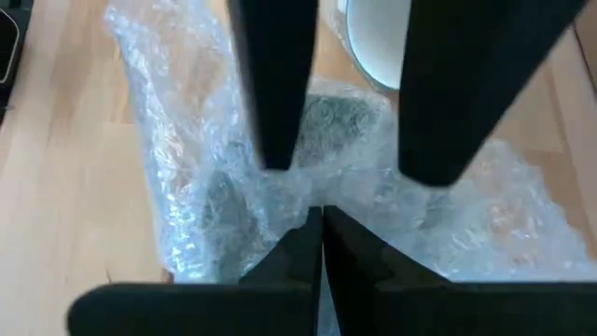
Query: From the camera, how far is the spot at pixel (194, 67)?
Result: 7.5 inches
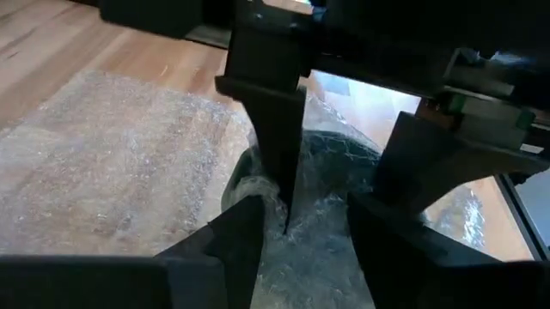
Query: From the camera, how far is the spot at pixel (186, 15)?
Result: 3.2 inches
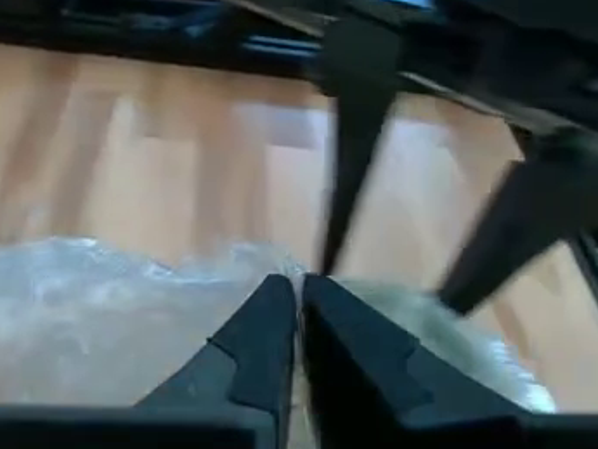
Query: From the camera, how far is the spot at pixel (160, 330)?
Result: 10.2 inches
